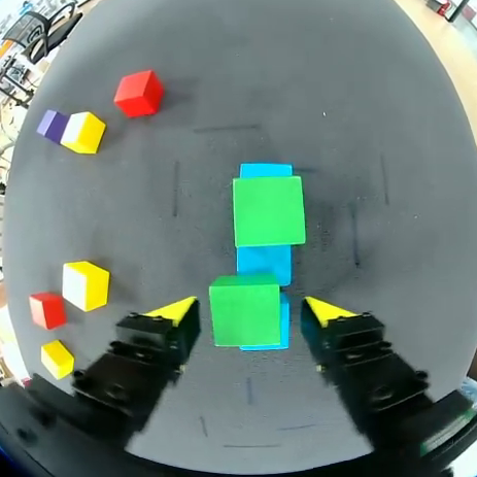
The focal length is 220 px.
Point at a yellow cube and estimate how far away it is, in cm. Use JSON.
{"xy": [84, 281], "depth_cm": 11.6}
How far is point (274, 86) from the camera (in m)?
0.159
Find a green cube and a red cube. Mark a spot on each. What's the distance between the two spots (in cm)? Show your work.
Green cube: at (268, 204), depth ≈ 9.1 cm
Red cube: at (140, 91), depth ≈ 13.0 cm
Gap across the image ≈ 13.6 cm
Depth gap = 13.0 - 9.1 = 3.9 cm
Distance = √(gap across the image² + depth gap²) = √(13.6² + 3.9²) = 14.1 cm
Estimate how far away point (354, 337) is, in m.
0.070
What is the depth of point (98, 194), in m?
0.152
